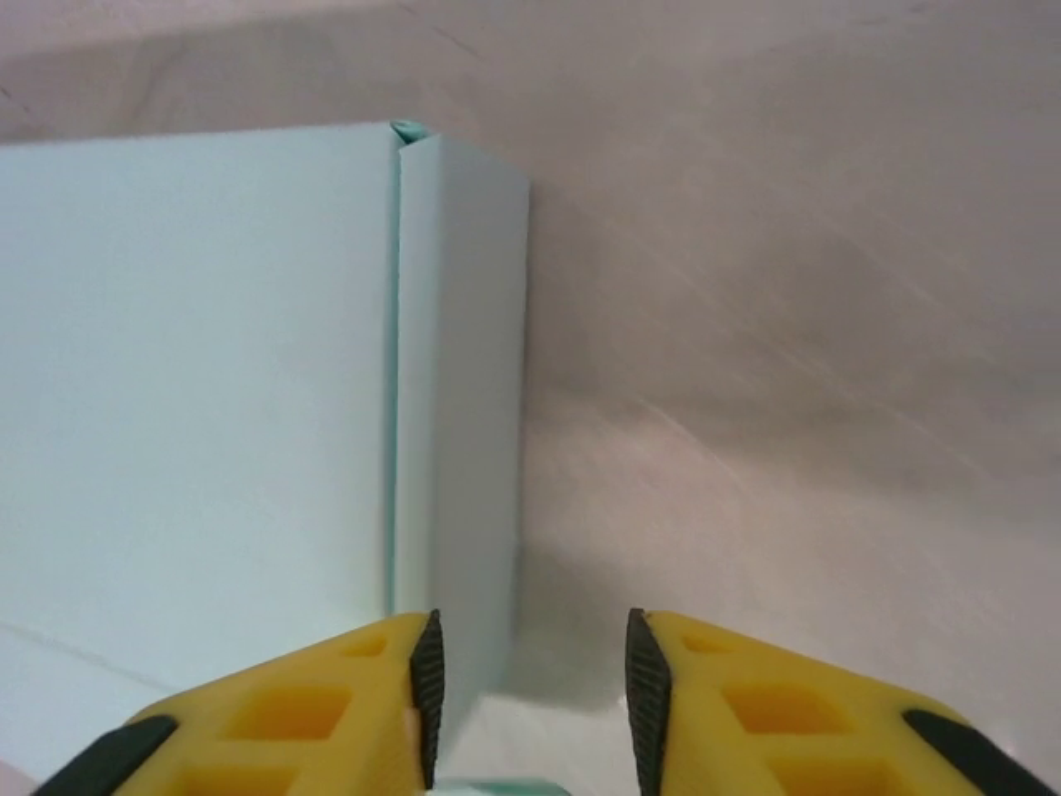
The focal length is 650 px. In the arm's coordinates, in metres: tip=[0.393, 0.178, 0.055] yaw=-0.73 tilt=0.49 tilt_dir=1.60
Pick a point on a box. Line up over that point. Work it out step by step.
Box: pixel (262, 324)
Going straight down, the gripper lands at: (606, 548)
Error right in the image: about -0.048 m
Error up in the image: about 0.047 m
Image right, in the arm's axes = (cos(yaw), sin(yaw)) = (cos(-0.73), sin(-0.73)) = (0.745, -0.667)
Image up, in the arm's axes = (-sin(yaw), cos(yaw)) = (0.667, 0.745)
Move = error right * image right + error up * image up = -0.048 * (0.745, -0.667) + 0.047 * (0.667, 0.745) = (-0.004, 0.067) m
Goal = tip + move = (0.393, 0.178) + (-0.004, 0.067) = (0.389, 0.245) m
Distance to move = sqrt((-0.004)^2 + 0.067^2) = 0.067 m
Lined up to begin with (within 0.02 m)? 0.067 >= 0.02, so no
